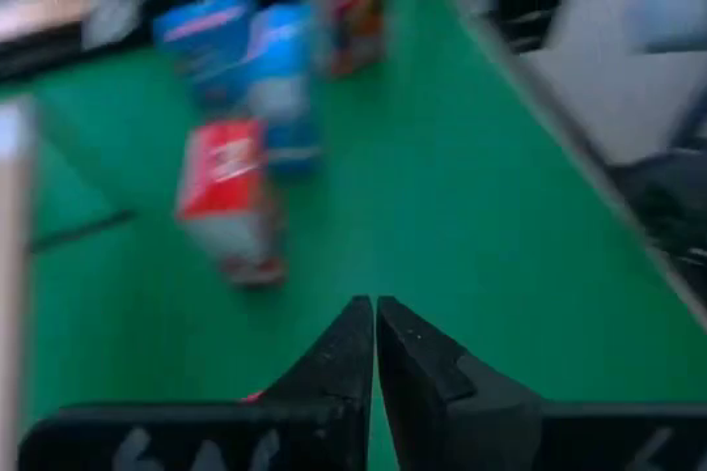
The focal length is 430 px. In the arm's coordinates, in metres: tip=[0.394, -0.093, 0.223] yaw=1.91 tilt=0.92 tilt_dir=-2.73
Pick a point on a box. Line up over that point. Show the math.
Box: at (231, 217)
Spot straight below the gripper: (378, 435)
Offset right in the picture: about -0.082 m
Offset up in the picture: about 0.104 m
Picture right, in the arm's axes = (cos(yaw), sin(yaw)) = (cos(1.91), sin(1.91)) = (-0.333, 0.943)
Picture up, in the arm's axes = (-sin(yaw), cos(yaw)) = (-0.943, -0.333)
Move = offset right * picture right + offset up * picture up = -0.082 * (-0.333, 0.943) + 0.104 * (-0.943, -0.333) = (-0.071, -0.112) m
Target = tip + move = (0.394, -0.093) + (-0.071, -0.112) = (0.323, -0.205) m
Length of the move = sqrt((-0.071)^2 + (-0.112)^2) = 0.133 m
Lined up already (within 0.02 m)? 0.133 >= 0.02, so no
